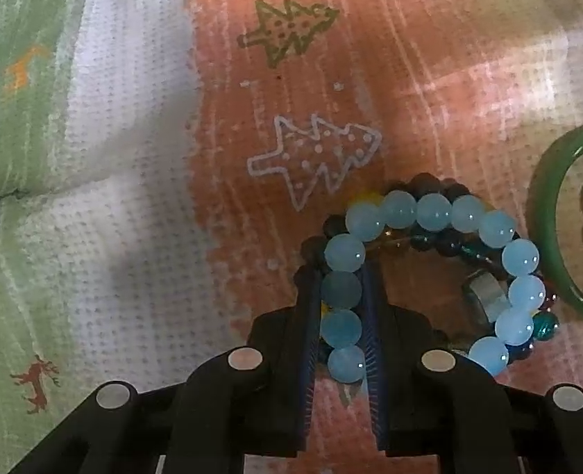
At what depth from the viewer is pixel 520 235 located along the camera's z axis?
130 mm

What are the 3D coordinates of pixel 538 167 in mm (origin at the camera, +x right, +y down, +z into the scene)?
(87, -23, 130)

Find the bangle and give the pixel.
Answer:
[548, 176]

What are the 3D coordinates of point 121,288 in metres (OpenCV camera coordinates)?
(-0.062, 0.020, 0.148)

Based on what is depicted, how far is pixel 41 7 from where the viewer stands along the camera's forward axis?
0.192 m

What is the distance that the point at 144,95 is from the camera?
166 mm

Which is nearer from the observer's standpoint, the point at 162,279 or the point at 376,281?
the point at 376,281

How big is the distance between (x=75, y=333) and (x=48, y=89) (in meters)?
0.115

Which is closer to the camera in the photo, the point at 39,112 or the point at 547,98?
the point at 547,98

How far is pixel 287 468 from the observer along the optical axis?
0.419 ft

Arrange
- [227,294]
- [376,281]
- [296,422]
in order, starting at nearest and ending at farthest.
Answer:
[296,422] → [376,281] → [227,294]

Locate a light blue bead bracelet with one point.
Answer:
[472, 215]

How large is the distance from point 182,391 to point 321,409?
0.070m

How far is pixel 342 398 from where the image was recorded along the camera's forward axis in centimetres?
13.2

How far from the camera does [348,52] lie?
149 mm

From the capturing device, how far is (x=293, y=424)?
0.071m

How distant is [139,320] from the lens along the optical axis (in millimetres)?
145

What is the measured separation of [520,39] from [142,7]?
169mm

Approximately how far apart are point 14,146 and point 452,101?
19.5 cm
